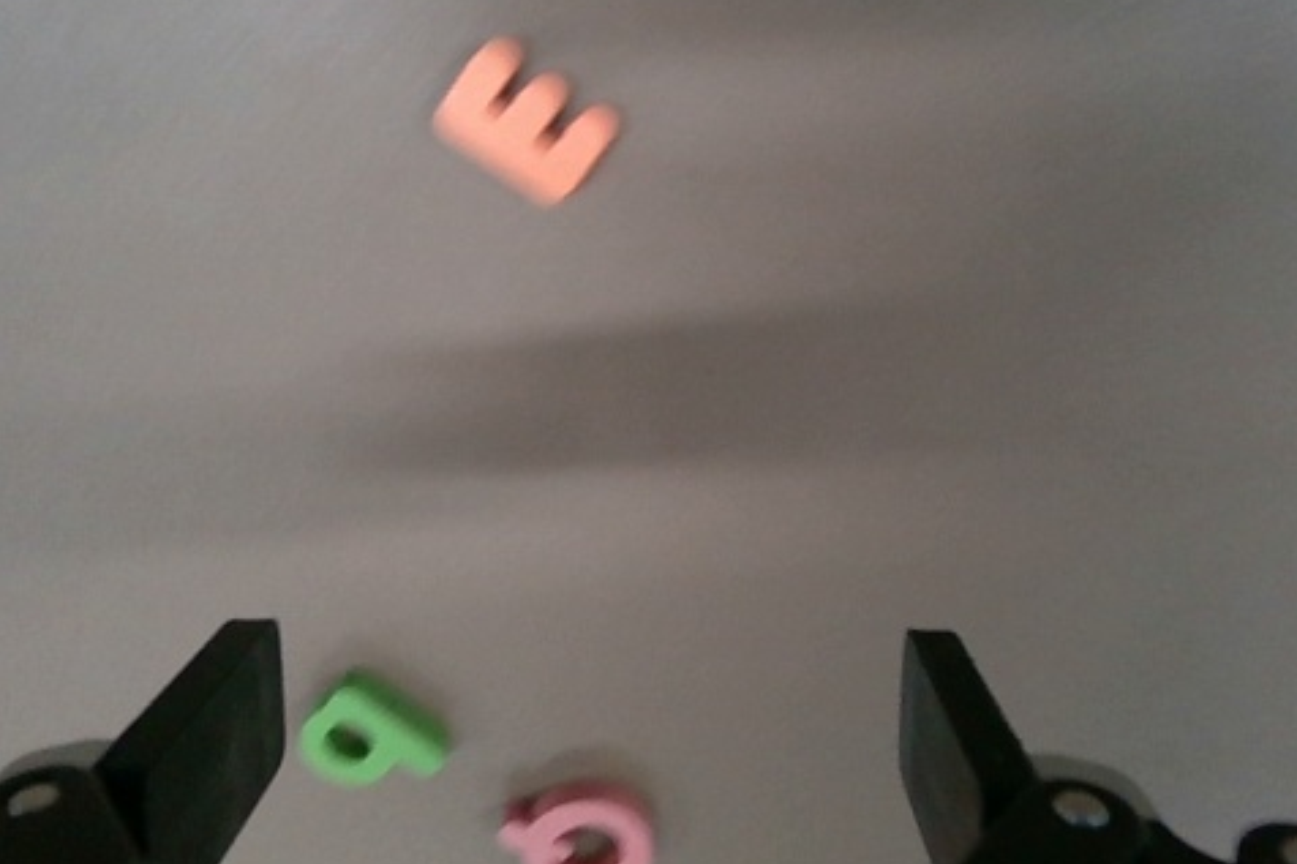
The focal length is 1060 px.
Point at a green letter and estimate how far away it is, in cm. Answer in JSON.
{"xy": [369, 734], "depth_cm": 26.1}
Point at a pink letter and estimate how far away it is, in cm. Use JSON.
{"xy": [579, 840], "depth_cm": 27.0}
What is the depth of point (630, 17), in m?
0.214
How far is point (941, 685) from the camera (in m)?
0.131
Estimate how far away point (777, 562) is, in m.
0.251
